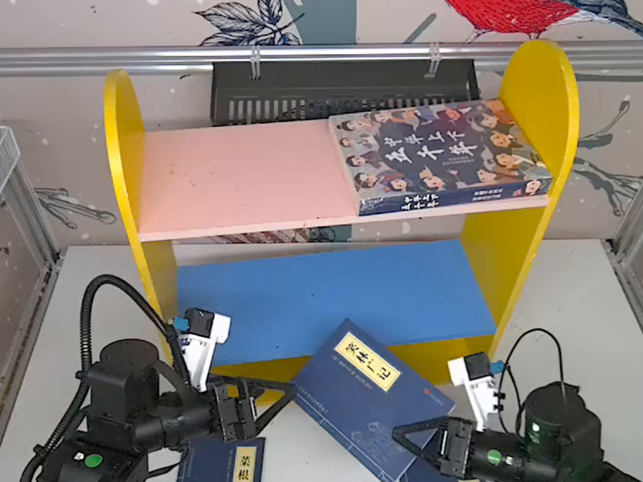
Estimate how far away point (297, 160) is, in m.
0.767
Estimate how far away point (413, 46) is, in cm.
95.3
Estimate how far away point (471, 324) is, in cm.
92.3
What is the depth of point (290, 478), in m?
0.910
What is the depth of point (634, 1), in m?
0.905
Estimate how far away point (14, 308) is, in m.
1.179
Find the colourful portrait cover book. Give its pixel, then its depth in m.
(451, 154), 0.734 m
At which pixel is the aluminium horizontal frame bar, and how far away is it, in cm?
(358, 60), 95.8 cm
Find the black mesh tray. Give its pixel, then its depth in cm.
(281, 92), 96.2 cm
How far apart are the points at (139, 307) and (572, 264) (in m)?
0.909
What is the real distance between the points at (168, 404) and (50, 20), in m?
0.643
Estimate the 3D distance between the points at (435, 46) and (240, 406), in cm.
63.4
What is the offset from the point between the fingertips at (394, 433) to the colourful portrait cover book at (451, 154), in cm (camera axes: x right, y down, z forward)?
6.8, -34.2, -1.0
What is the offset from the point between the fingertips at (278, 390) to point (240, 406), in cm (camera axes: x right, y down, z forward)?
-3.6, 0.4, -9.3
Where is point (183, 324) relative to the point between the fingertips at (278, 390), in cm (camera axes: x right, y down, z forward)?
-10.4, -8.2, -5.8
